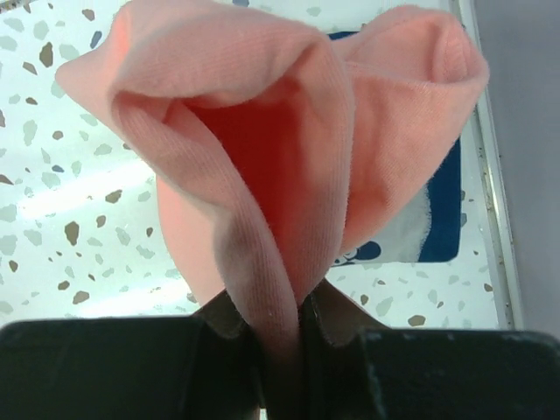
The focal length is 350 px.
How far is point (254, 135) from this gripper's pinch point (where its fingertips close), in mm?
55

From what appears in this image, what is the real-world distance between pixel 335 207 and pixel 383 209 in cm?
2.8

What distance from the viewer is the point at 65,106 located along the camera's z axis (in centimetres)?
30.9

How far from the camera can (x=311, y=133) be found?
101mm

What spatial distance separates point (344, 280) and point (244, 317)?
0.967 feet

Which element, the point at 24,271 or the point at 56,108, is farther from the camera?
the point at 24,271

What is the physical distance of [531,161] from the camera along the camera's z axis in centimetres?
30.6

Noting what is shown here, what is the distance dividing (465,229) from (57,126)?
1.340 feet

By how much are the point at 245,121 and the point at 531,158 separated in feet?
0.977

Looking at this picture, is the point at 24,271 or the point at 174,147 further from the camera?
the point at 24,271

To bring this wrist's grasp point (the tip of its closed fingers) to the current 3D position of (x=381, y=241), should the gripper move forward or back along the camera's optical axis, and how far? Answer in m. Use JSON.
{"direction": "forward", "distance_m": 0.156}

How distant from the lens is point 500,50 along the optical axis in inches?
11.73

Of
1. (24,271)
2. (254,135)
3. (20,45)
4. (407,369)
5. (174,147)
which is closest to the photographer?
(407,369)

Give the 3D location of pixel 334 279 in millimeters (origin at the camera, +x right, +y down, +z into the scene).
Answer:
(50, 67, 360)

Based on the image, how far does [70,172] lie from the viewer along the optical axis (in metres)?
0.324

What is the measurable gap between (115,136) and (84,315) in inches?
7.57

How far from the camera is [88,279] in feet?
1.153

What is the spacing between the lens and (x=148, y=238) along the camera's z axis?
343 mm

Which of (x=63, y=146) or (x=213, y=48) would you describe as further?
(x=63, y=146)

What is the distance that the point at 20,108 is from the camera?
309mm

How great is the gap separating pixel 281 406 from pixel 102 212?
30.8cm

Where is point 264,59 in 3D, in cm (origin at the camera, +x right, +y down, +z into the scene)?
(-0.6, -4.0, 8.7)

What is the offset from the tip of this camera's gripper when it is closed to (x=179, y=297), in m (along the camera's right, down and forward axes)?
(-0.111, 0.068, 0.210)

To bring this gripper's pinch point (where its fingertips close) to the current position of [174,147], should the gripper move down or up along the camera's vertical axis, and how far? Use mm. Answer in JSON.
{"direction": "up", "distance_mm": 35}

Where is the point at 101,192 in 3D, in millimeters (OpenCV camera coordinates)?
(-179, -23, 330)

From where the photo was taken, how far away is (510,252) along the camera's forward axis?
36.2cm

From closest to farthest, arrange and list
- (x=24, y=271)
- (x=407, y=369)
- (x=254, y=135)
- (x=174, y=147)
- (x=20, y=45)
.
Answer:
(x=407, y=369) → (x=174, y=147) → (x=254, y=135) → (x=20, y=45) → (x=24, y=271)
